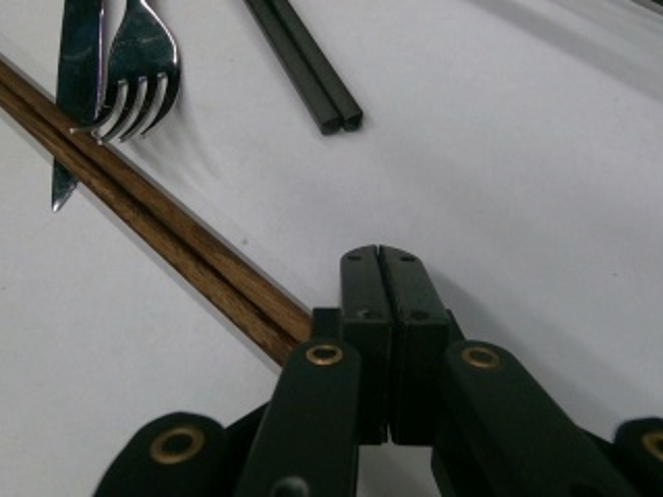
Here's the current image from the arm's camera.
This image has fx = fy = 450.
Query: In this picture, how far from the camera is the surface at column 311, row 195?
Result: I'd estimate 12.3 cm.
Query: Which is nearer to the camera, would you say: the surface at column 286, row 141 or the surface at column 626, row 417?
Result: Looks like the surface at column 626, row 417.
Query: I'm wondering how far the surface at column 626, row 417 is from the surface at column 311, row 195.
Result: About 9.0 cm apart.
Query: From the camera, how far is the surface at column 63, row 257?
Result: I'd say 12.3 cm.
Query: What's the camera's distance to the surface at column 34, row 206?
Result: Its depth is about 13.0 cm.
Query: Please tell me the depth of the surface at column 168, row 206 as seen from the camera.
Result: Maybe 12.6 cm.
